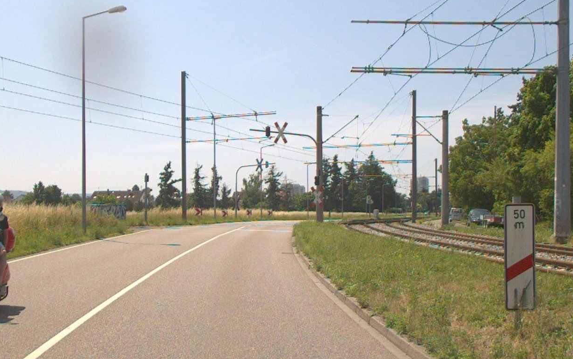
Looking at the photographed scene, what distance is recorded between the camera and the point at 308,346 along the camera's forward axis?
8162 millimetres

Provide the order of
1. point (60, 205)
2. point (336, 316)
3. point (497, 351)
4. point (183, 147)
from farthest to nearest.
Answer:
1. point (183, 147)
2. point (60, 205)
3. point (336, 316)
4. point (497, 351)

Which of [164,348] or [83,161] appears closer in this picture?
[164,348]

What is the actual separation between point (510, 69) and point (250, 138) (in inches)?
1094

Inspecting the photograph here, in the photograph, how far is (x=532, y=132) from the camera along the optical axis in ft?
165

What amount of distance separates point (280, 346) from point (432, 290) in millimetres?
3343

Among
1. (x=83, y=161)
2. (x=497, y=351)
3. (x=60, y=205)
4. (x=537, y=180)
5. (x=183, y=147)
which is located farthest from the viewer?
(x=183, y=147)

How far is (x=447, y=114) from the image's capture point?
49.7 metres

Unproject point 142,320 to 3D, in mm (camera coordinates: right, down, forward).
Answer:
(-1859, 1737, 9614)

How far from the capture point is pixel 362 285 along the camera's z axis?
1222 cm

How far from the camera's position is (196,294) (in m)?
12.5

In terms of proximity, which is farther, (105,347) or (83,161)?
(83,161)

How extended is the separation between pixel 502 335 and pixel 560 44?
2270cm

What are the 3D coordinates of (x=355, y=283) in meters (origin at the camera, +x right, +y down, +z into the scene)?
(1.16, 1.66, 12.79)

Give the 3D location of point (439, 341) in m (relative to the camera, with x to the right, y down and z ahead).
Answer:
(1.50, 1.52, 7.52)

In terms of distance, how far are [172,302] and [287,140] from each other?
35.2 meters

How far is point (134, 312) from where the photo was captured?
10292mm

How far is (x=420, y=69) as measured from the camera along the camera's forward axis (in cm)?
2783

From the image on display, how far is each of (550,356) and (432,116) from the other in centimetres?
4454

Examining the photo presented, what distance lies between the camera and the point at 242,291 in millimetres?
13124

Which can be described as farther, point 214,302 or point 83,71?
point 83,71

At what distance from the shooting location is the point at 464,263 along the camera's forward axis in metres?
11.7

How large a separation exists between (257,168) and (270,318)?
65795 millimetres
